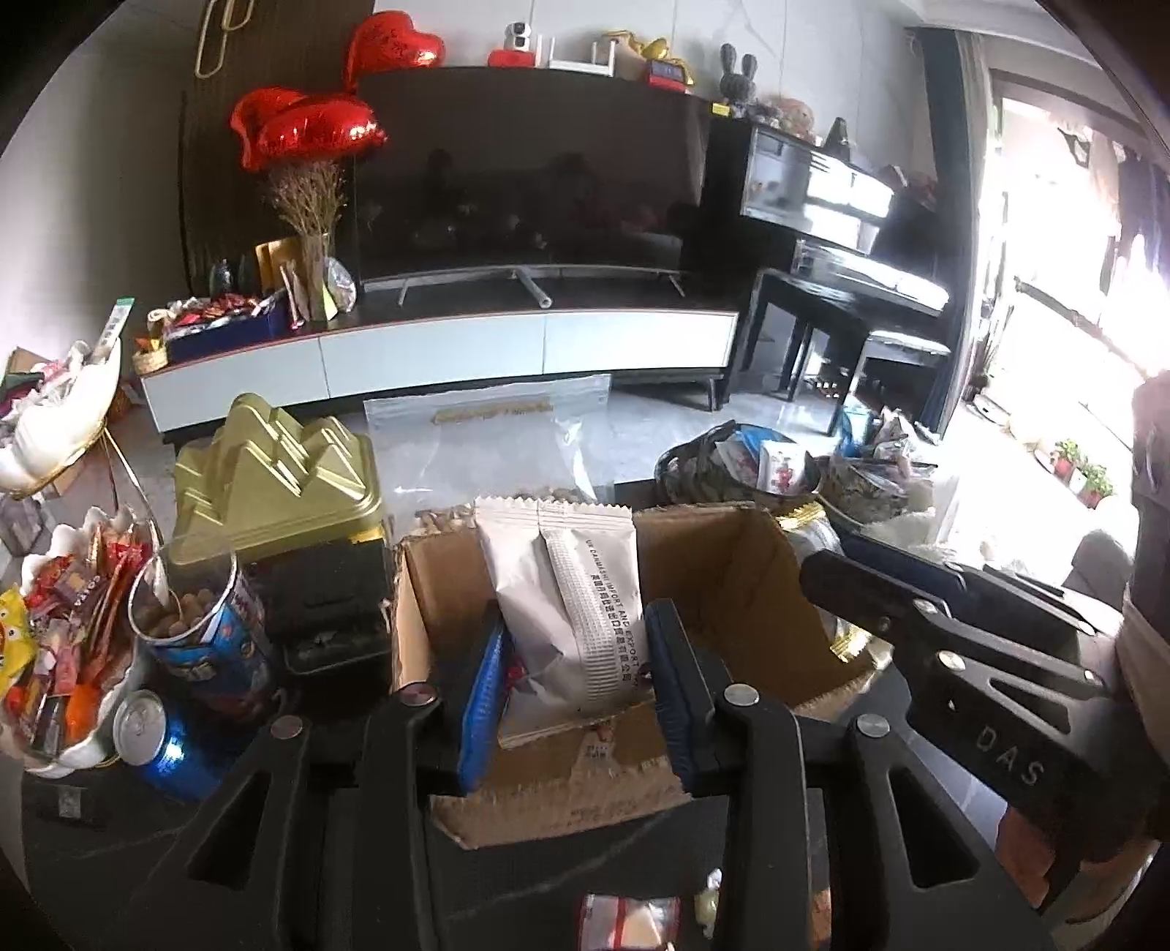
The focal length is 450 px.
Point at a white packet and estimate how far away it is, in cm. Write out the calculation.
Position in the image: (562, 562)
Edges: (506, 621), (641, 606)
Apparent size = √((641 - 506)² + (621 - 606)²) = 136 px
Actual size ≈ 3.5 cm
Depth = focal length × actual size / apparent size = 450 × 3.5 / 136 = 11.6 cm
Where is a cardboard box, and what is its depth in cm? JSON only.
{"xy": [725, 562], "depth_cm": 31.9}
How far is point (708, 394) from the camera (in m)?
1.586
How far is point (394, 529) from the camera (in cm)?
35.9
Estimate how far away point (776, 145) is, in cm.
110.6
